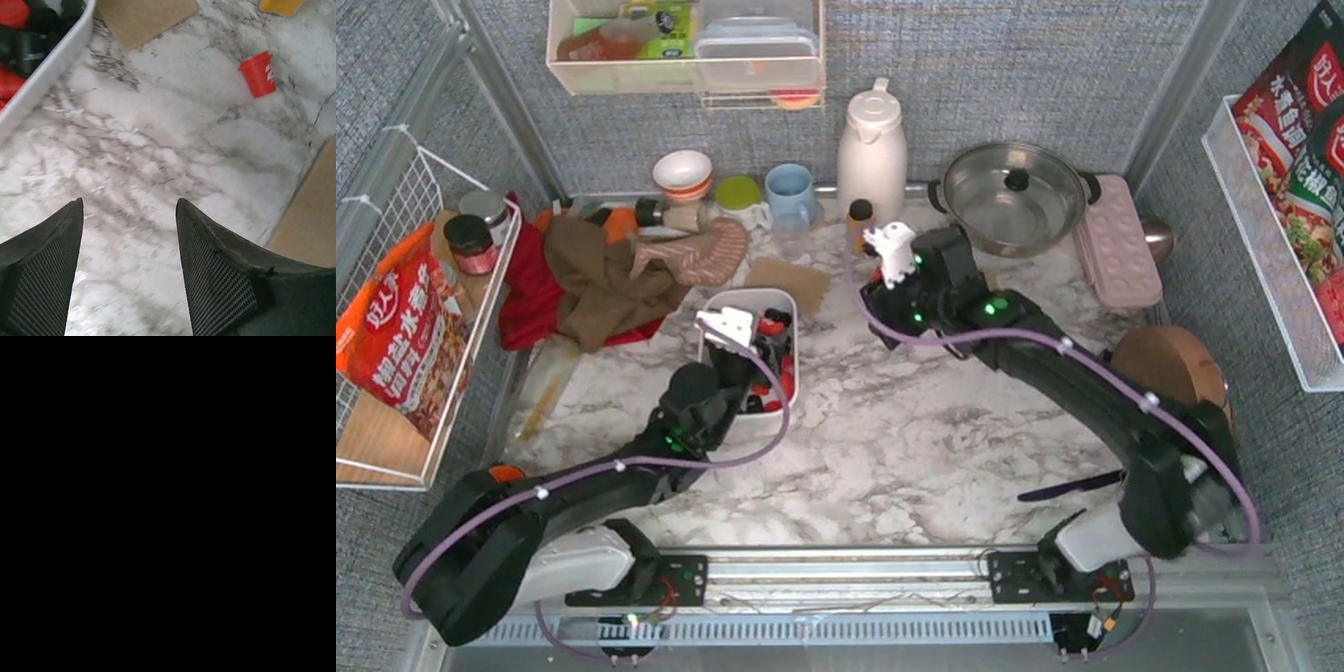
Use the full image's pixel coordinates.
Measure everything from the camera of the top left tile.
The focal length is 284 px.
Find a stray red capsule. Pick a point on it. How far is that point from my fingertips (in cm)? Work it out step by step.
Where the fingertips would meet: pixel (123, 208), depth ≈ 14.9 cm
Stray red capsule: pixel (258, 74), depth ≈ 29.8 cm
Forward = object depth − fingertip depth = 29.8 − 14.9 = 14.9 cm
Right of the fingertips ≈ 13.8 cm
Down from the fingertips ≈ -12.4 cm
Distance = √(forward² + right² + down²) = √(14.9² + 13.8² + (-12.4)²) = 23.8 cm
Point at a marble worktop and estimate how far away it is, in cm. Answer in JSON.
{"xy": [140, 144], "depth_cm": 32.3}
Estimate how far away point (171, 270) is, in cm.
31.7
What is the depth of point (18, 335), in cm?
7.2
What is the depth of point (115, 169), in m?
0.322
